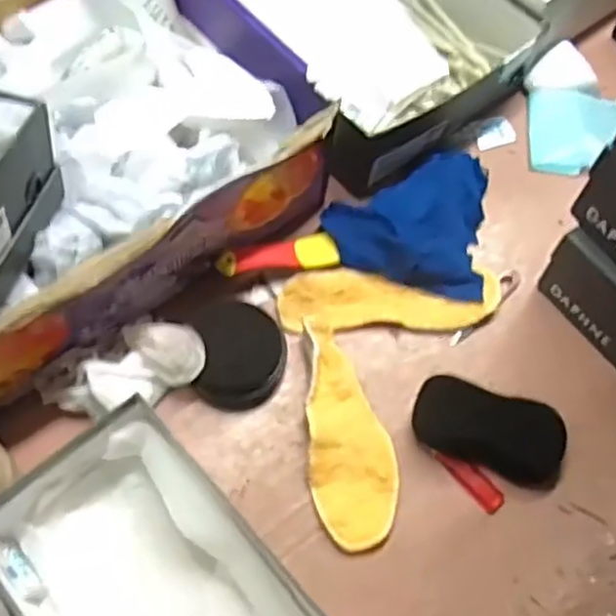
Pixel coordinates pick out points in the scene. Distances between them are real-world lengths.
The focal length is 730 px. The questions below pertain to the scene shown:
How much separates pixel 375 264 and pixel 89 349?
268 mm

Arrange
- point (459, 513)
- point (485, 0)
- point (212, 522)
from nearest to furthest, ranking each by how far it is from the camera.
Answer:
point (212, 522) < point (459, 513) < point (485, 0)

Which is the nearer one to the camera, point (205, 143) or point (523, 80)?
point (205, 143)

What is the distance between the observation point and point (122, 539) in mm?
584

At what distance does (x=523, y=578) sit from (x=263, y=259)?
35.3 centimetres

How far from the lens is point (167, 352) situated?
618 millimetres

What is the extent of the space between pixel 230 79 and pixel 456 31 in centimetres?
31.4

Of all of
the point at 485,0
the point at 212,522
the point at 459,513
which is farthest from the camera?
the point at 485,0

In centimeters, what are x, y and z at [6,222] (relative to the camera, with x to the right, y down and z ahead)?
(-20.6, -5.9, 49.4)

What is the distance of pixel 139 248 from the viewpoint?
548mm

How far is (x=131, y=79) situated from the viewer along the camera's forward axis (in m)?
0.647

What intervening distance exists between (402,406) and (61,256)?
0.317 metres

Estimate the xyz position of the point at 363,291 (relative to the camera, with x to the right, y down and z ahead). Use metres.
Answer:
(0.053, -0.016, 0.698)

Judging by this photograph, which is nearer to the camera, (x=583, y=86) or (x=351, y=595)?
(x=351, y=595)

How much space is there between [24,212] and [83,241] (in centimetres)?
5.0

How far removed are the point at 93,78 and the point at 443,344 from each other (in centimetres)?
40.1

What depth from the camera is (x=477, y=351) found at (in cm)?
69.4

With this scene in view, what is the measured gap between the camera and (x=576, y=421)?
65.2 centimetres

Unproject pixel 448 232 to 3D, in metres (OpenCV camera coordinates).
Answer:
(0.136, -0.073, 0.711)

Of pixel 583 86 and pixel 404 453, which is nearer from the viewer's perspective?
pixel 404 453

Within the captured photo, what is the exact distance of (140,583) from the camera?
57.7 cm

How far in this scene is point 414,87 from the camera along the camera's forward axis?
77.1 cm

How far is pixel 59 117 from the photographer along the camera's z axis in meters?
0.649
